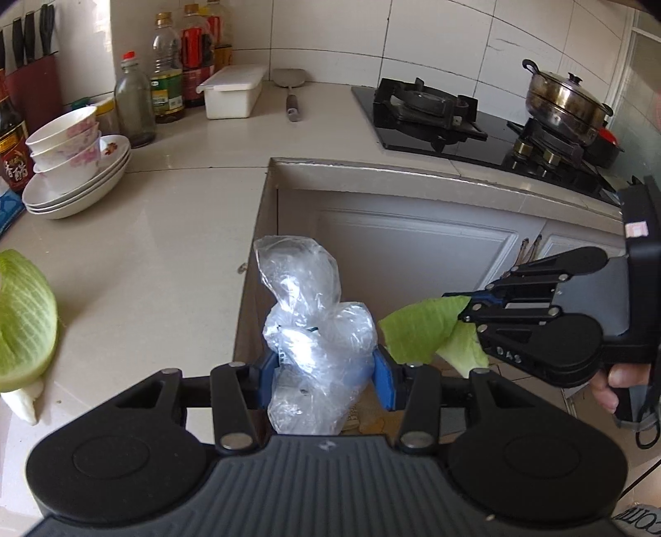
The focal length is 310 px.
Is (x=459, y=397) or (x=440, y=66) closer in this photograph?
(x=459, y=397)

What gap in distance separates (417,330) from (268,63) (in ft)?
2.851

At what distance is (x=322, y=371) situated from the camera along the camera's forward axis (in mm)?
127

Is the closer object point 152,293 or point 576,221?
point 152,293

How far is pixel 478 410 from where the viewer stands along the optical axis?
0.070m

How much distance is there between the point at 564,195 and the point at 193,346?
0.704 metres

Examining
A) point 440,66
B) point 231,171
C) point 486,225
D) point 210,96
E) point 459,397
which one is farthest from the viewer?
point 440,66

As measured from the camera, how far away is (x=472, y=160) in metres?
0.485

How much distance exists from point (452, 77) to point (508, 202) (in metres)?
0.570

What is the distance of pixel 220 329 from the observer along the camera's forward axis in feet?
0.734

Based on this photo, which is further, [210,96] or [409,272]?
[409,272]

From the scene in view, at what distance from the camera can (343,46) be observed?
2.300ft

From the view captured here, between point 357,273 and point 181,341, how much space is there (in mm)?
502

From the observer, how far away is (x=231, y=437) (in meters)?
0.061

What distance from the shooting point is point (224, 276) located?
25.9 cm

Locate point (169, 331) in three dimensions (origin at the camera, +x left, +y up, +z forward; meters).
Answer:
(0.123, -0.041, 0.216)

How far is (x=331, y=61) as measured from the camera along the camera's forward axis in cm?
73.7

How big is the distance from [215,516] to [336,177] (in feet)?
1.472

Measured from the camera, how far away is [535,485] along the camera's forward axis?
3.9 cm

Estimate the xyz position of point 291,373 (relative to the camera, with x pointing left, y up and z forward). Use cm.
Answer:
(1.6, -4.2, 13.2)

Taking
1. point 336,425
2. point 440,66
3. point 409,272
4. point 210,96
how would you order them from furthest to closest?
point 440,66, point 409,272, point 210,96, point 336,425

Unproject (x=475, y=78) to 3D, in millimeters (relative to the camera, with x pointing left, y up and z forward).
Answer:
(-476, 643, 755)

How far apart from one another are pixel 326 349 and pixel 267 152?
0.375 metres
